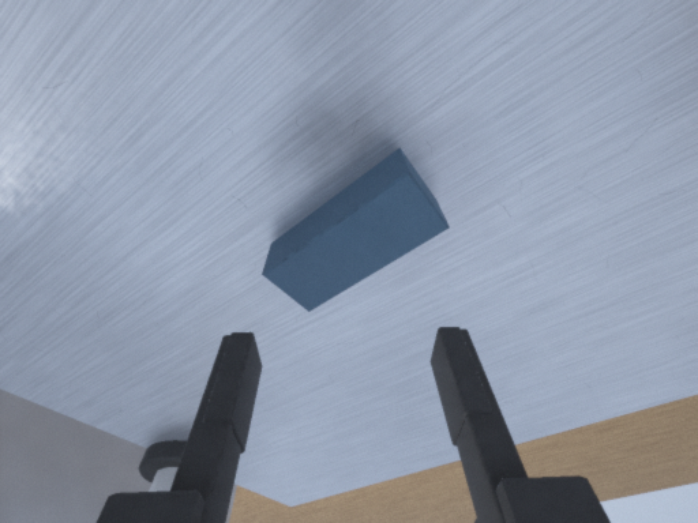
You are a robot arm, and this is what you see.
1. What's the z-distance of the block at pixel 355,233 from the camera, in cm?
17 cm.
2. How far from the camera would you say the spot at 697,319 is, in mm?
259 mm.
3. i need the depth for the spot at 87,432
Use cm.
47 cm.
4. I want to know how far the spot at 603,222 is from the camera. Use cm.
20 cm.
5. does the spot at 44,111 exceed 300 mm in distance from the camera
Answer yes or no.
No.
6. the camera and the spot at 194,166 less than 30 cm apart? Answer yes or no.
Yes.
